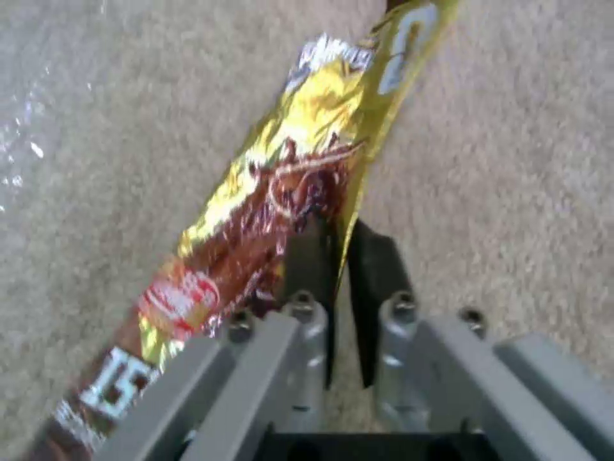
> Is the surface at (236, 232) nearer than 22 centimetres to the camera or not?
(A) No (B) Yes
B
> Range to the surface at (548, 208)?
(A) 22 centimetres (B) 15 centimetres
B
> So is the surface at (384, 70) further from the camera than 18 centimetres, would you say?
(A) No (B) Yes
A
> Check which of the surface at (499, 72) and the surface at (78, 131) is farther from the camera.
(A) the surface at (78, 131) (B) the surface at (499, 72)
B
